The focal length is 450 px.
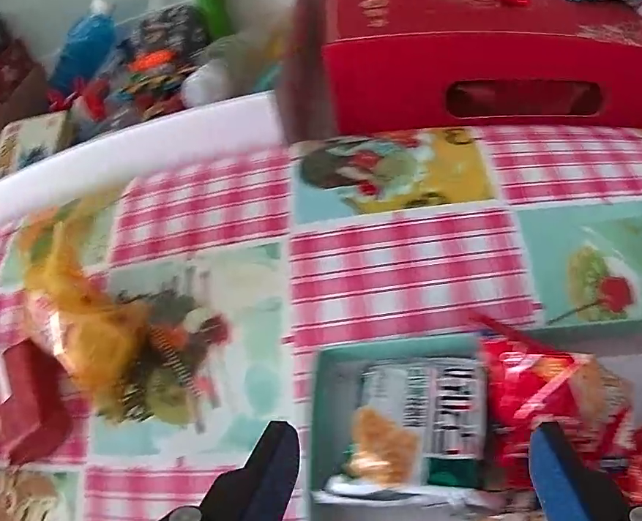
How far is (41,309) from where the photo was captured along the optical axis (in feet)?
0.675

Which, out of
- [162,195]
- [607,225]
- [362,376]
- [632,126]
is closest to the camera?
[362,376]

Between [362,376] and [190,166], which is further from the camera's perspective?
[190,166]

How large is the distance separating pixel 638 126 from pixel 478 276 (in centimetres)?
27.8

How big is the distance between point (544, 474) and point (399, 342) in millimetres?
101

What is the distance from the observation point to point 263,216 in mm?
268

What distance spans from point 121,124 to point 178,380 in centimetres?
29.7

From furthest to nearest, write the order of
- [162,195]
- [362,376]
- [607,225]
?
[162,195] > [607,225] > [362,376]

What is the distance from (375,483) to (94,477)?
160 millimetres

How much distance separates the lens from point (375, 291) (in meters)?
0.229

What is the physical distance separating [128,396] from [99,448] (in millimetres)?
35

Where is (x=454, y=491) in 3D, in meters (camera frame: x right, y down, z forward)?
(0.044, 0.080, 0.136)

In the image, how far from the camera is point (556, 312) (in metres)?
0.204

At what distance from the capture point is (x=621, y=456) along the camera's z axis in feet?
0.408

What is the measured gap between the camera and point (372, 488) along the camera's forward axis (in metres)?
0.144

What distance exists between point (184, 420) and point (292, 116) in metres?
0.237

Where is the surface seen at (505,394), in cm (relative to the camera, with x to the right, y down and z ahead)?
(6.8, 5.0, 15.3)

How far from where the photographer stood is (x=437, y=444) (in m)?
0.151

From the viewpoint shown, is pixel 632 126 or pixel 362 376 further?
pixel 632 126

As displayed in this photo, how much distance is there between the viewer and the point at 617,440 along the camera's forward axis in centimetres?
12.6

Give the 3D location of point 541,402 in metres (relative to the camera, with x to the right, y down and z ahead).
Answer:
(0.075, 0.048, 0.135)

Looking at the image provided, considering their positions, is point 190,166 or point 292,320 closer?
point 292,320

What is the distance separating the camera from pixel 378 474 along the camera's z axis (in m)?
0.147
